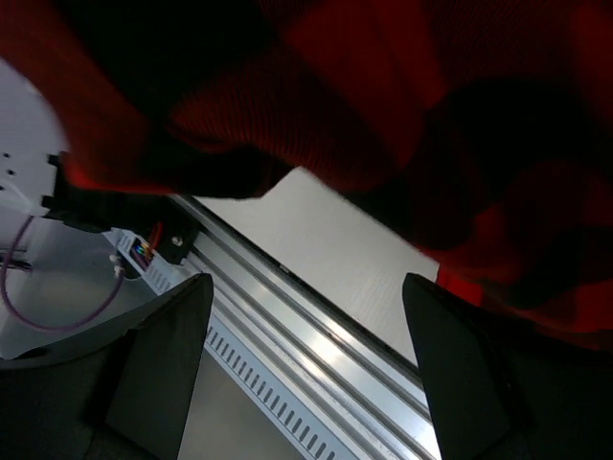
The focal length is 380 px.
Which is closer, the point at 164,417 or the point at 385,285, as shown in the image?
the point at 164,417

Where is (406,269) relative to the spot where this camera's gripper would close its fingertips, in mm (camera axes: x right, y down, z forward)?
(91, 14, 199)

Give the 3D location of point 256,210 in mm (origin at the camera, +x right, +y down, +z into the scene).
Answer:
(-65, -28, 449)

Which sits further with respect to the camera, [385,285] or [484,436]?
[385,285]

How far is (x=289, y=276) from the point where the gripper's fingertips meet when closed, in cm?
26.7

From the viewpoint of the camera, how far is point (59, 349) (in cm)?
7.7

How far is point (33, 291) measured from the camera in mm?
684

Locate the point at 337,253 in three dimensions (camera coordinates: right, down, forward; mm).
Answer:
(28, 20, 386)

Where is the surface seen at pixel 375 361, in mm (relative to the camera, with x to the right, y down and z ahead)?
(61, 118, 347)

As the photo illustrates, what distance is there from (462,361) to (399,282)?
261 mm

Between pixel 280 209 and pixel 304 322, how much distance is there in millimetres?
130

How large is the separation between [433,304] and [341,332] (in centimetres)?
26.6

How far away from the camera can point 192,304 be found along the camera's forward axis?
0.125m

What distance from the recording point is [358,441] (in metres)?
0.342

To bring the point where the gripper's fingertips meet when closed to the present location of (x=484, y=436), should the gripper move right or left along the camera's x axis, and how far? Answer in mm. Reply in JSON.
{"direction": "right", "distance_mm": 40}

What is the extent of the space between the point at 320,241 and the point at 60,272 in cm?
51.4

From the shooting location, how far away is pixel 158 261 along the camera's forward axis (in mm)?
520

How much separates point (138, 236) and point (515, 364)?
566 mm

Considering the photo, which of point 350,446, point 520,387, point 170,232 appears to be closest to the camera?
point 520,387

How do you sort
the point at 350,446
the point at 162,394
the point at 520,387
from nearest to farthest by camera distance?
1. the point at 520,387
2. the point at 162,394
3. the point at 350,446

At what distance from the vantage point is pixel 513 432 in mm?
70

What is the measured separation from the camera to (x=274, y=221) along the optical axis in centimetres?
43.3

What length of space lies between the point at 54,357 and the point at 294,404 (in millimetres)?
347

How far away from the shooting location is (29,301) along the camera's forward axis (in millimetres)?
687

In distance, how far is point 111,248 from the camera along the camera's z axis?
581mm

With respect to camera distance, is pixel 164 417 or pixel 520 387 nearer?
pixel 520 387

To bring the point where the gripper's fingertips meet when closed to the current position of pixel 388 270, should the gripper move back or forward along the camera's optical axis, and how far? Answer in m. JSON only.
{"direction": "forward", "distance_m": 0.207}
